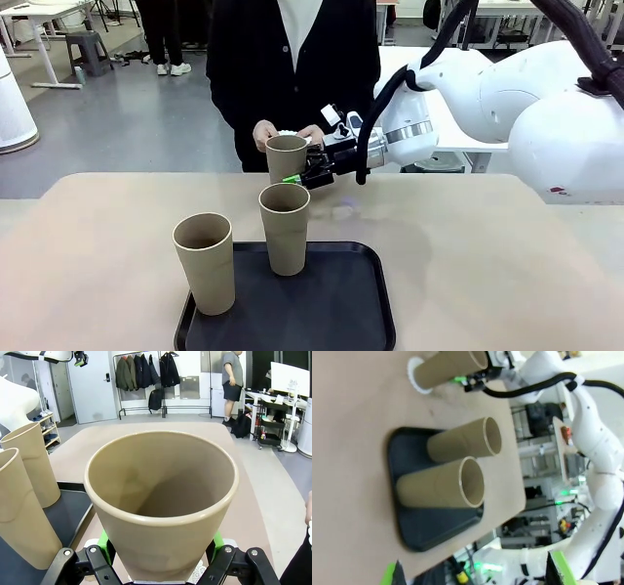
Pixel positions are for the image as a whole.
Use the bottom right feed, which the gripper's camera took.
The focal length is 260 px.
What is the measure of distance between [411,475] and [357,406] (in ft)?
0.540

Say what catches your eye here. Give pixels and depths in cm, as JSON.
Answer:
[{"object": "white lacy coaster", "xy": [412, 366], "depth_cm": 60.4}]

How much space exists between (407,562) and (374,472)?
0.193 meters

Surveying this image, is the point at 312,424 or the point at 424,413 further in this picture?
the point at 424,413

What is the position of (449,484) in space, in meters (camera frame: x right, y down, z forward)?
(-0.030, 0.027, 0.424)

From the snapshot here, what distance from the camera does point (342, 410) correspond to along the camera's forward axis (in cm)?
41.8

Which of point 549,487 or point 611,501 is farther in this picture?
point 549,487

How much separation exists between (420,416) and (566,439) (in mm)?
2000

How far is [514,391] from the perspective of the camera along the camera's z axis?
0.690 m

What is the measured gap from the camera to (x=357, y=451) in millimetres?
439

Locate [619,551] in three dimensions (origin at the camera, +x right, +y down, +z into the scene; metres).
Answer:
(1.338, 0.732, 1.998)

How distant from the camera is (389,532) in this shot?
0.474 m

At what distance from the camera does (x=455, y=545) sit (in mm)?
643

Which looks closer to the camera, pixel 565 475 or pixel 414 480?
pixel 414 480

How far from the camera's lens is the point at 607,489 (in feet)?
2.165

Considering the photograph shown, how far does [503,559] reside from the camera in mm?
980

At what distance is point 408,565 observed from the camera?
1.638ft

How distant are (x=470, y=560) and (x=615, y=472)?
59.8 cm
